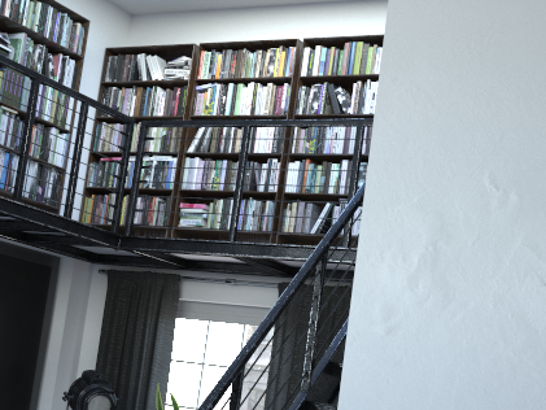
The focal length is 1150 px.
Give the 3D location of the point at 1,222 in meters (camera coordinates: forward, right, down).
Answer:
(7.85, -1.86, 0.12)

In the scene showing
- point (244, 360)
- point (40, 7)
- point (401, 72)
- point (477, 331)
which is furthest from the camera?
point (40, 7)

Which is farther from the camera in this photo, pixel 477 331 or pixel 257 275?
pixel 257 275

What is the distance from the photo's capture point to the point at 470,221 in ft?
9.48

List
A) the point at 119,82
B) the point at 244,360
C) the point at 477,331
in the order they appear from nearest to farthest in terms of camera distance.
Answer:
the point at 477,331 → the point at 244,360 → the point at 119,82

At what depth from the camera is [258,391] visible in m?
8.45

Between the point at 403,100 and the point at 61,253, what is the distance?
6.12 meters

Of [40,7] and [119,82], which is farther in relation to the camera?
[119,82]

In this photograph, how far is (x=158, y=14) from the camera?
31.1 feet

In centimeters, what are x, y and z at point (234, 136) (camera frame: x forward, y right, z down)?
(855, -29, -50)

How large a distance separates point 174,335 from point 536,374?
20.9 ft

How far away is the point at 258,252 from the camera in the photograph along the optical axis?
7.46 metres

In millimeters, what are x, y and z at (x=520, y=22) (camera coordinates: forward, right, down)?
(2941, 625, -459)

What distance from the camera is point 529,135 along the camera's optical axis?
9.40ft

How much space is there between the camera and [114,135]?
909 centimetres

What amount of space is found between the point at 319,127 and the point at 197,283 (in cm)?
155

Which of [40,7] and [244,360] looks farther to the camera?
[40,7]

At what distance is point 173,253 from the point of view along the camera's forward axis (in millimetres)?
8499

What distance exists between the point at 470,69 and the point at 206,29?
6.40 m

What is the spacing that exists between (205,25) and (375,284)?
6506 mm

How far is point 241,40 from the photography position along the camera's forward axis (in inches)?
355

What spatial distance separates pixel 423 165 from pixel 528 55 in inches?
14.8

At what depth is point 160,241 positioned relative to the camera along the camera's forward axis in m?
7.85
